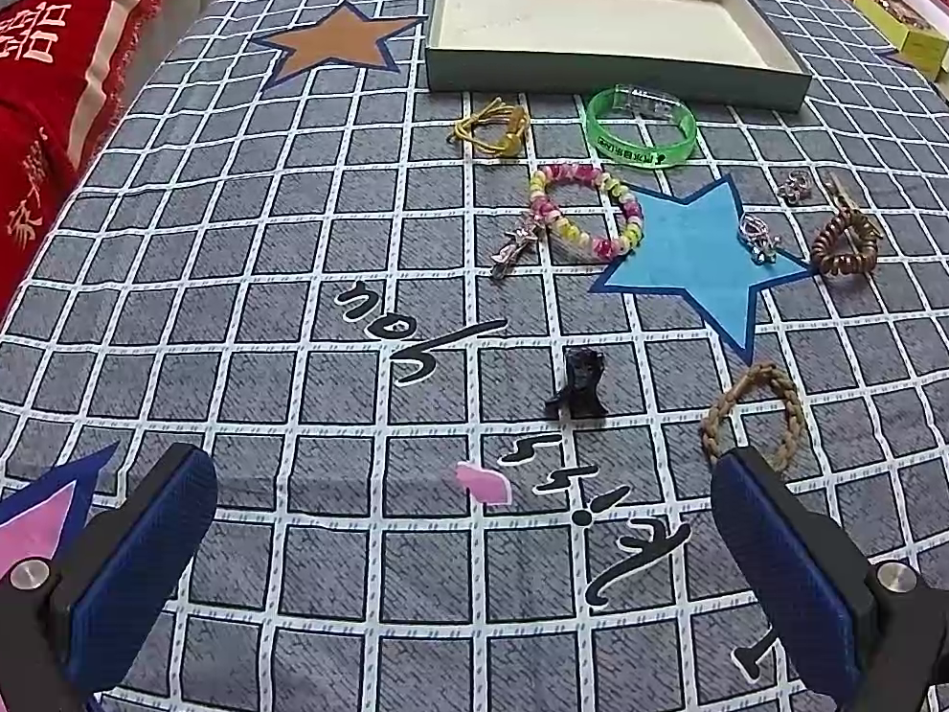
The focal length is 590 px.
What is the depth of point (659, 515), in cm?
20.9
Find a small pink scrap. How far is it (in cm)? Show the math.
Pixel: (484, 484)
Opposite edges: (454, 477), (512, 495)
Size in pixels = √((512 - 454)² + (495 - 477)²) = 61 px
Actual size ≈ 2.4 cm
Distance = focal length × actual size / size in pixels = 590 × 2.4 / 61 = 23.2 cm
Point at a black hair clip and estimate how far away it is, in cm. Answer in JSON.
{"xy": [577, 386], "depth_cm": 24.4}
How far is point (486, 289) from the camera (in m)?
0.286
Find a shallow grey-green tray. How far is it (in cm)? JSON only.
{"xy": [608, 73], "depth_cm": 37.8}
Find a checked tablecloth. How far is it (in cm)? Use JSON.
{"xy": [358, 629], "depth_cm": 18.5}
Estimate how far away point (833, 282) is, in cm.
28.4
